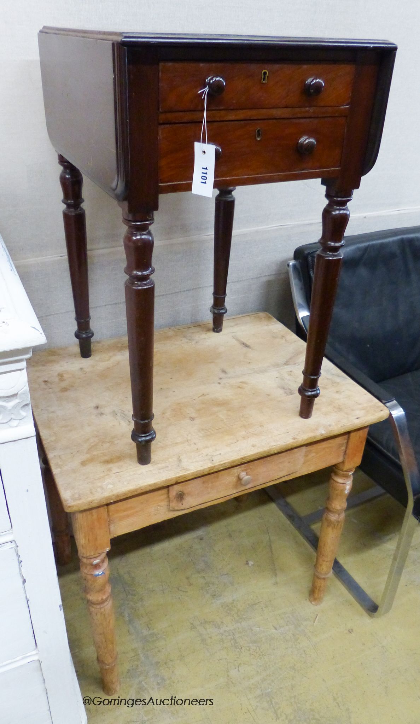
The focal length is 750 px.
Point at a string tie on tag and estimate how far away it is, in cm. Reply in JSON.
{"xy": [204, 116], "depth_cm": 107.2}
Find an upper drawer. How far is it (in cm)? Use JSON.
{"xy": [253, 87], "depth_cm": 108.9}
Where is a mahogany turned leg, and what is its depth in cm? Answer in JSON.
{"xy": [140, 328], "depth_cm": 115.0}
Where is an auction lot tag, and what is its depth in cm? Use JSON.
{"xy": [203, 169], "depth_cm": 109.9}
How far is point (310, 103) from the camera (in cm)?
114.0
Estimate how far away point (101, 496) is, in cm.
122.3
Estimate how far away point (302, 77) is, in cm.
111.8
